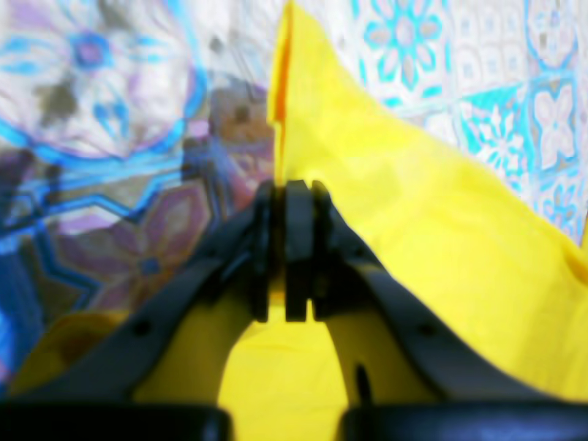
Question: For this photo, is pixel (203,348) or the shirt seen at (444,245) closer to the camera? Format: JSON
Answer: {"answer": "pixel (203,348)"}

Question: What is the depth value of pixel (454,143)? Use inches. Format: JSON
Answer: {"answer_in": 9.5}

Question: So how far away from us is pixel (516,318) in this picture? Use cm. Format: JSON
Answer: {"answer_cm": 29.8}

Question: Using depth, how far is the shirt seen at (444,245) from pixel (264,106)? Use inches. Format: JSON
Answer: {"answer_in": 6.1}

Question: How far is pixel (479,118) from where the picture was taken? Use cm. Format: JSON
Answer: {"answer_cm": 25.5}

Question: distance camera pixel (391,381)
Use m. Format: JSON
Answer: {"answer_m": 0.065}

